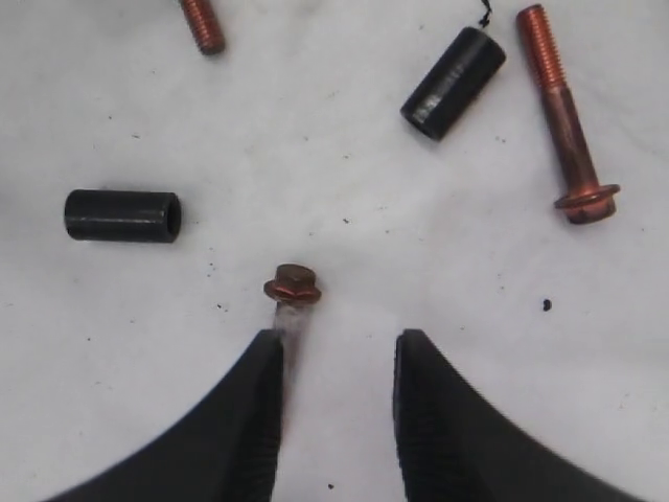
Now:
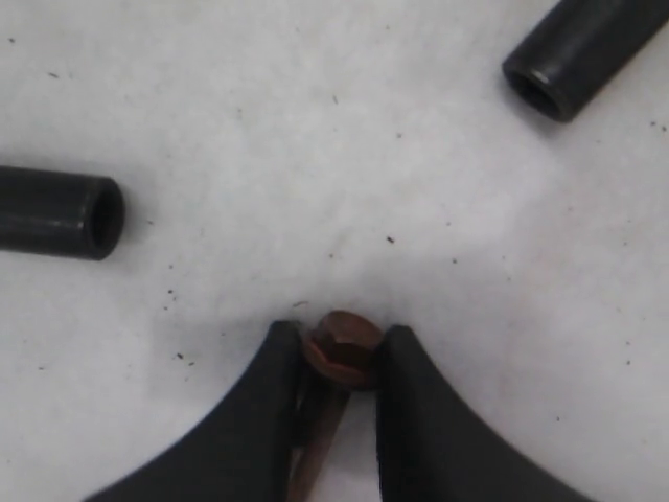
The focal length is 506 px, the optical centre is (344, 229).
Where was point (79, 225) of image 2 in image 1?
[160, 221]
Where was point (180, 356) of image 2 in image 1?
[219, 306]
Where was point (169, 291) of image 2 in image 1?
[210, 264]
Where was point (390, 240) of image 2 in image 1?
[346, 221]
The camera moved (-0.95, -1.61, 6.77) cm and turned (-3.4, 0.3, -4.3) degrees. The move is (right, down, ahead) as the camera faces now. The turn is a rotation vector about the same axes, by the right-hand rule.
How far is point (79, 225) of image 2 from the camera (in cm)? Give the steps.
Same point in image 1: (160, 221)
Lens distortion: small
Without the rotation = (160, 221) rotated by (3.4, -0.3, 4.3) degrees = (159, 177)
Shift in x = 159 - 79 = 80 px
Pixels from centre = 159 - 344 = -185 px
Depth = (focal length * move right - pixels from centre * move ahead) / shift = (506 * (-0.95) - (-185) * 6.77) / 80 = (-480.7 - (-1252.45)) / 80 = 771.75 / 80 = 9.6 cm
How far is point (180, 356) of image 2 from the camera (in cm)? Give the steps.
Same point in image 1: (219, 306)
Lens distortion: small
Without the rotation = (219, 306) rotated by (3.4, -0.3, 4.3) degrees = (213, 266)
Shift in y = 266 - 356 = -90 px
Pixels from centre = 266 - 229 = 37 px
Depth = (focal length * move down - pixels from centre * move ahead) / shift = (506 * (-1.61) - 37 * 6.77) / (-90) = (-814.66 - 250.49) / (-90) = -1065.15 / (-90) = 11.8 cm
